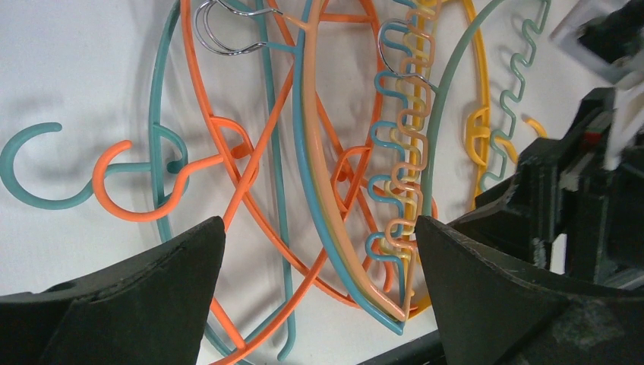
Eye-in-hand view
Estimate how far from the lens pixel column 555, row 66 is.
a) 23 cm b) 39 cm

b) 39 cm

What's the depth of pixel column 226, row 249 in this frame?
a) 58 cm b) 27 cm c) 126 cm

b) 27 cm

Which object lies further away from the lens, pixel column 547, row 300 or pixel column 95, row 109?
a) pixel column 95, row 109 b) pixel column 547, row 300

a) pixel column 95, row 109

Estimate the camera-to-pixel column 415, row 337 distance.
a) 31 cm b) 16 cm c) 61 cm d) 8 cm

a) 31 cm

